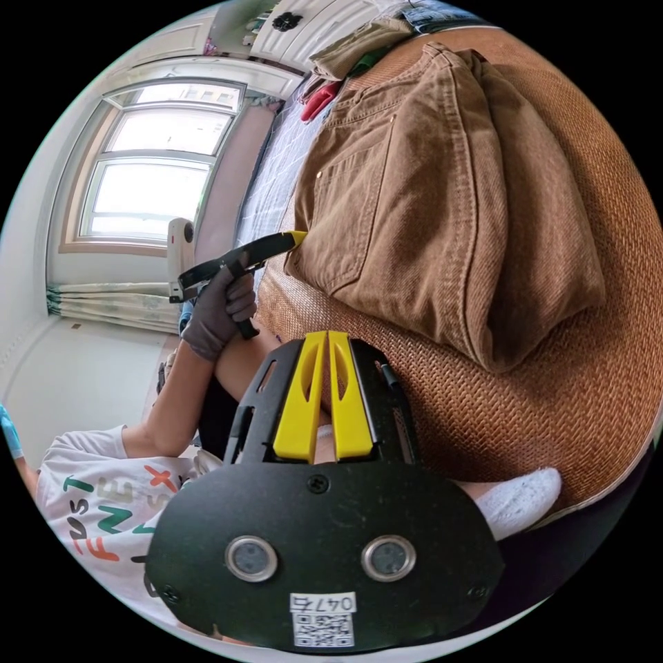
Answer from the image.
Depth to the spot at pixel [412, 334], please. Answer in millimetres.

167 mm

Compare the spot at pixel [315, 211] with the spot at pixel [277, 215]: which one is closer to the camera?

the spot at pixel [315, 211]

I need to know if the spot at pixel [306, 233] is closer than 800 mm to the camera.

yes

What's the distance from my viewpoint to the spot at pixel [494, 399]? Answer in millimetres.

97 mm

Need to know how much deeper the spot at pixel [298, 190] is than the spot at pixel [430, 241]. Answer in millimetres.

213 mm

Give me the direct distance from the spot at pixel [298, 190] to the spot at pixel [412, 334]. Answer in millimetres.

360 mm

